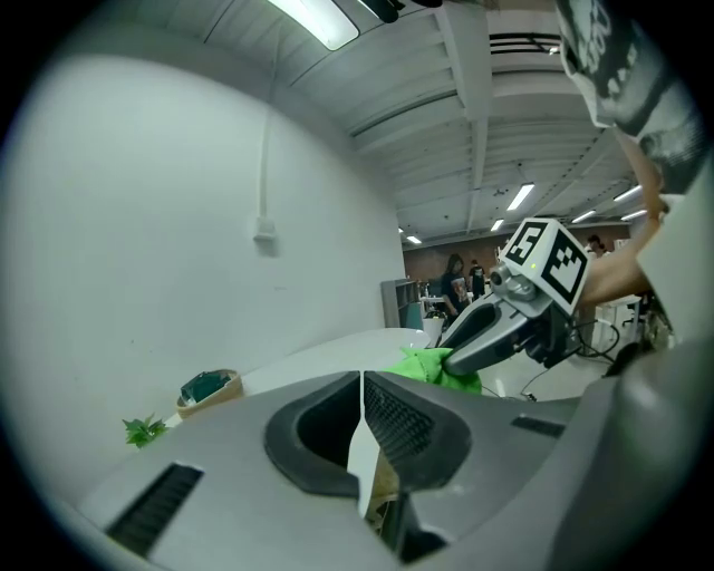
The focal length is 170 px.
Prompt: camera to the cloth located at (x=437, y=367) distance pls
[cm] Round it.
Response: 16

Prompt: camera to the point at (x=220, y=384) distance pls
[cm] Round it.
Response: 37

Prompt: camera to the point at (x=386, y=180) distance pls
[cm] Round it.
Response: 219

Prompt: camera to the point at (x=402, y=436) distance pls
[cm] Round it.
Response: 7

